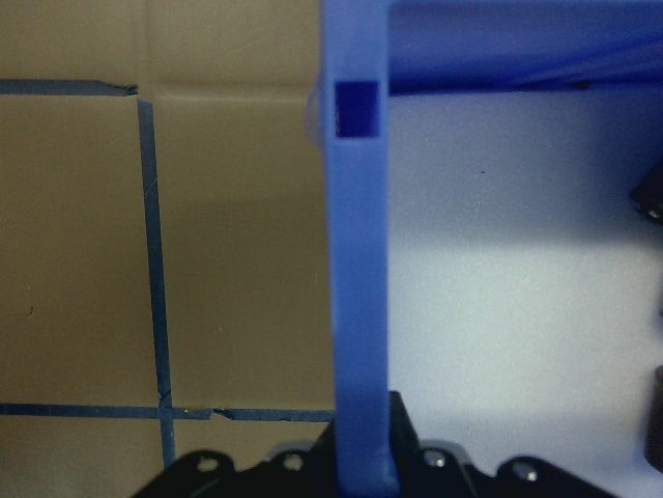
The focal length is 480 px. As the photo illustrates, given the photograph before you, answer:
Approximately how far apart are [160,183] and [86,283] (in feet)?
0.309

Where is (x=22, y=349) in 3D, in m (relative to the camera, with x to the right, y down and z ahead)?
(-0.237, 0.076, 0.361)

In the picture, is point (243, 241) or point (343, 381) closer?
point (343, 381)

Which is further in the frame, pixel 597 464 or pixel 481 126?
pixel 597 464

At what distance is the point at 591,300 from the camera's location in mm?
297

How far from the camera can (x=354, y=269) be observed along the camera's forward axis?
97mm

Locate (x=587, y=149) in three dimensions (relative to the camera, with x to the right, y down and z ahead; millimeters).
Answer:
(146, -57, 277)

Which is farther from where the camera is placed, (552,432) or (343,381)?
(552,432)

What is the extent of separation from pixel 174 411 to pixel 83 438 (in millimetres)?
78

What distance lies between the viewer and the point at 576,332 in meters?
0.302

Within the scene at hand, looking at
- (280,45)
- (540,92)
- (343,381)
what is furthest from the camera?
(280,45)

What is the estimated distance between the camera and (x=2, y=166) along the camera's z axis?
333 millimetres

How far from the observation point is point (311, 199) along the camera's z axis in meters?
0.336

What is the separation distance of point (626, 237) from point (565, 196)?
0.046 m

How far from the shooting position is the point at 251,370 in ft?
1.187

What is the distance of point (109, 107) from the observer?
32.4 centimetres

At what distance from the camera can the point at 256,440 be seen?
0.374 m

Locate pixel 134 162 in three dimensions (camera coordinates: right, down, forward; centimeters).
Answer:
(-13.9, -5.9, 33.1)

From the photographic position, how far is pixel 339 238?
9.5cm

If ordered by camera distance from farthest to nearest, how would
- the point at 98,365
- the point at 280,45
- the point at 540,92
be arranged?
the point at 98,365, the point at 280,45, the point at 540,92

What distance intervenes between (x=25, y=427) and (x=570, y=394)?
40.4cm

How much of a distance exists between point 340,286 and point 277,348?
10.72 inches

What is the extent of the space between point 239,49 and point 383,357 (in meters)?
0.274
